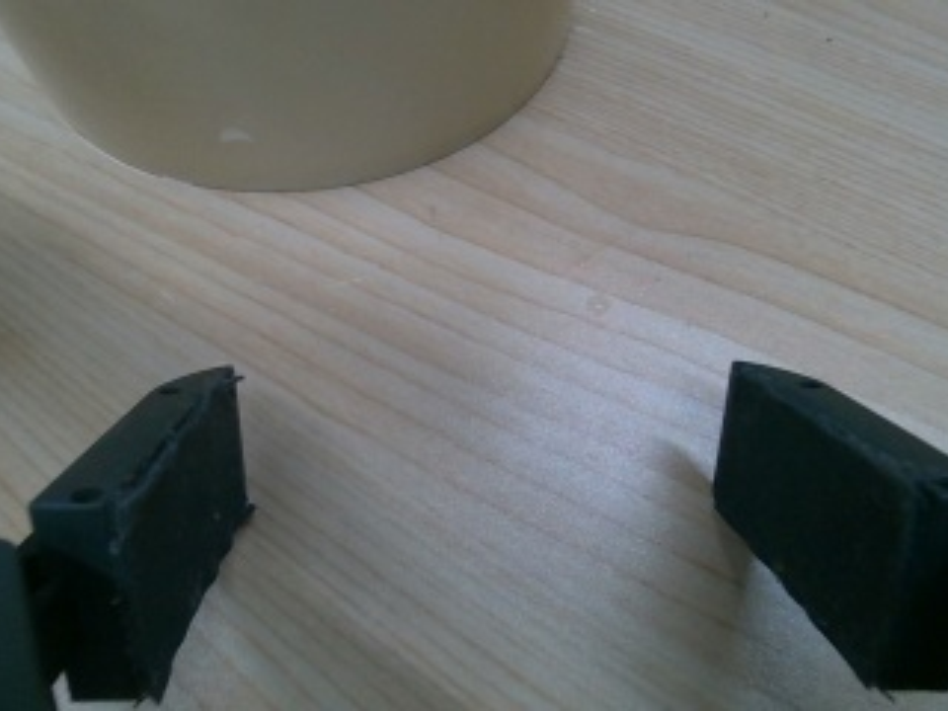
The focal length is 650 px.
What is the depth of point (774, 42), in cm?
15.8
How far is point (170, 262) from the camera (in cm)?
12.6
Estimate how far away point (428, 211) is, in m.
0.13
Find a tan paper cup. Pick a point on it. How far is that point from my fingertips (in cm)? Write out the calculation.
Where the fingertips would meet: pixel (476, 392), depth ~ 11.2 cm
Tan paper cup: pixel (244, 96), depth ~ 11.2 cm
Forward = object depth - fingertip depth = 11.2 - 11.2 = 0.0 cm
Right of the fingertips ~ -4.1 cm
Down from the fingertips ~ -5.2 cm
Distance = sqrt(forward**2 + right**2 + down**2) = sqrt(0.0**2 + (-4.1)**2 + (-5.2)**2) = 6.6 cm
